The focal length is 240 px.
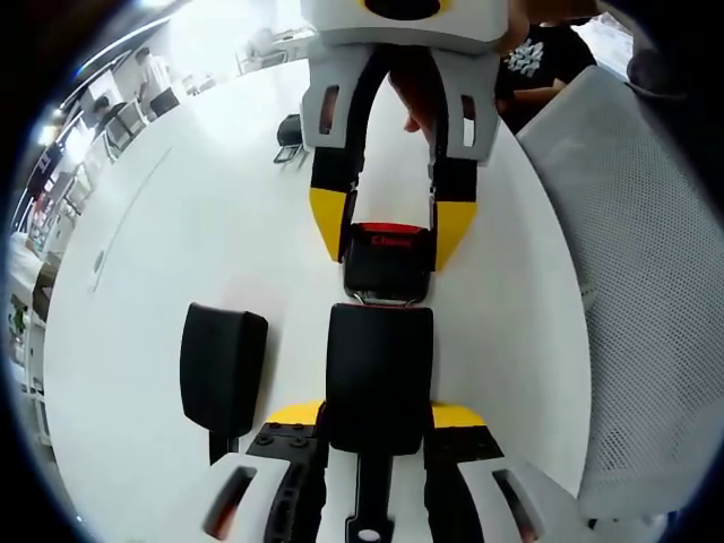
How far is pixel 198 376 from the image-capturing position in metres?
0.099

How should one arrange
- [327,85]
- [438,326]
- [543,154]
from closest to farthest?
[327,85]
[438,326]
[543,154]

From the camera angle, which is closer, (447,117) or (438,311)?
(447,117)

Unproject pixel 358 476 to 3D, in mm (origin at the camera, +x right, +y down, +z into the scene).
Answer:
(-7, 95, 93)

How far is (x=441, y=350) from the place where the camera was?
0.132 meters

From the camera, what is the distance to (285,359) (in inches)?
5.14

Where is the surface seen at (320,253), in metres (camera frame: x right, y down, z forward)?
(-0.033, -0.022, 0.156)

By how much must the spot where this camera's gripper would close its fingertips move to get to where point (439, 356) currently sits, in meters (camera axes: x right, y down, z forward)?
(0.036, -0.018, 0.015)

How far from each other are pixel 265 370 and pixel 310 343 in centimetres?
3.4

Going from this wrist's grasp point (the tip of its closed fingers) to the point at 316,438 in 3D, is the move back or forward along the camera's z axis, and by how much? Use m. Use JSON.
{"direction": "back", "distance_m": 0.046}

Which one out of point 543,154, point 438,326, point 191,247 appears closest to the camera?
point 438,326

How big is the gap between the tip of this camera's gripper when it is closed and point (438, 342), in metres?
0.048

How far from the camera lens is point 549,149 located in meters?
0.183

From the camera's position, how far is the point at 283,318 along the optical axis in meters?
0.140

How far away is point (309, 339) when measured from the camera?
5.32 inches

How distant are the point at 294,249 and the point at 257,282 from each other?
0.034 m

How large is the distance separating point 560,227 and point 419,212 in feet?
0.460

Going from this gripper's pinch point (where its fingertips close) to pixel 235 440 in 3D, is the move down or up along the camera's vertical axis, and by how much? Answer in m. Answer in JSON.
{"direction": "down", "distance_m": 0.035}

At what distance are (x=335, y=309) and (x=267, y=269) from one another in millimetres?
74

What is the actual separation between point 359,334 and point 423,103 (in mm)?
132

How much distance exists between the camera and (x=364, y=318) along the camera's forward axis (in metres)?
0.105

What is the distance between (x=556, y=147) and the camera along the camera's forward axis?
0.176 meters

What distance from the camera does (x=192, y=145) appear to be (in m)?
0.233

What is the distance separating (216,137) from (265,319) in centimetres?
28.7

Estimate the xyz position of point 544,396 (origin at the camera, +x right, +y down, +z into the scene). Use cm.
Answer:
(11.6, 7.3, 11.7)

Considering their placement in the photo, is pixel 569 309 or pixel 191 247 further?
pixel 191 247
